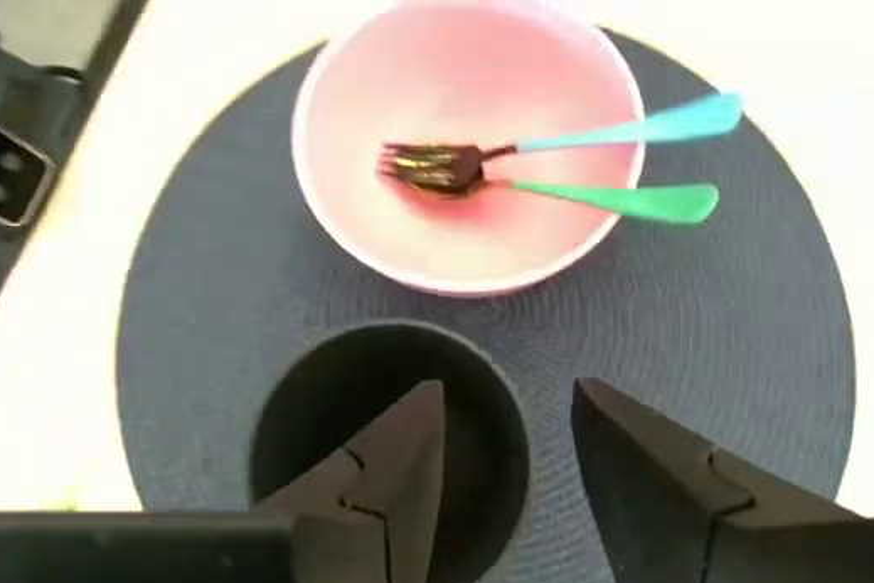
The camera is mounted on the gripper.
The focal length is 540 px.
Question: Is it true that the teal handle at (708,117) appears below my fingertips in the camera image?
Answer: no

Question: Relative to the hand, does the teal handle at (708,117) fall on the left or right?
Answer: right

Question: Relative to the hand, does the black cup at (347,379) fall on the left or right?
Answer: left

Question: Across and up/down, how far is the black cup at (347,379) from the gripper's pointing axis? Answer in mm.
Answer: left: 42 mm, then down: 22 mm

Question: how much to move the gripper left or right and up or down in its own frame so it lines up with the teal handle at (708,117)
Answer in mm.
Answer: right: 87 mm, then up: 51 mm

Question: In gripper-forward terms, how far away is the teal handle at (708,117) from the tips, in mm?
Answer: 125 mm

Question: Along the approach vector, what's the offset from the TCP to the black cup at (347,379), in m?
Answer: 0.048 m

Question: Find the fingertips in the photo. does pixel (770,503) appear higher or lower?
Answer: lower

